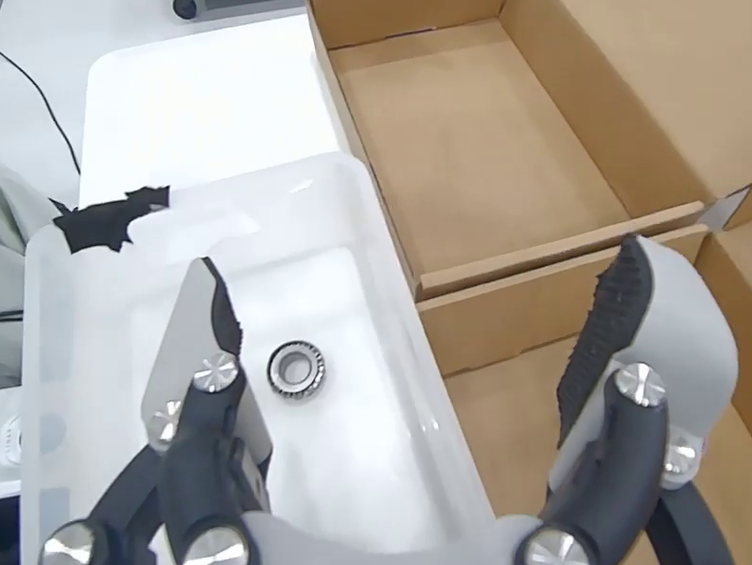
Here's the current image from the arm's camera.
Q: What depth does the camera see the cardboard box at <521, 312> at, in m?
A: 0.281
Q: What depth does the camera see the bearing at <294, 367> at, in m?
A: 0.307
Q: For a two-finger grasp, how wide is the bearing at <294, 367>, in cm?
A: 3.8
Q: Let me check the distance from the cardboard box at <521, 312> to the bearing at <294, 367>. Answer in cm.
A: 15.4
